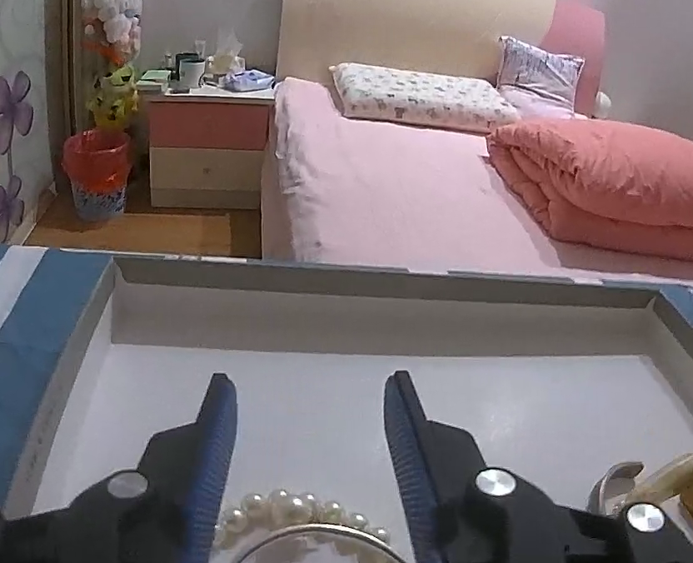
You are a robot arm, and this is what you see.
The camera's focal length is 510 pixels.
Query: From where the camera sits, does the spot at pixel (671, 316) lie nearer than the spot at pixel (161, 133)?
Result: Yep.
Query: Is it the spot at pixel (444, 171) or the spot at pixel (131, 30) that's farther from the camera?
Result: The spot at pixel (131, 30).
Query: Under 50 cm from the camera, the spot at pixel (78, 290)?
Result: Yep.
Query: Determine whether the spot at pixel (42, 320) is located at a distance greater than 10 cm from the camera.
Result: Yep.
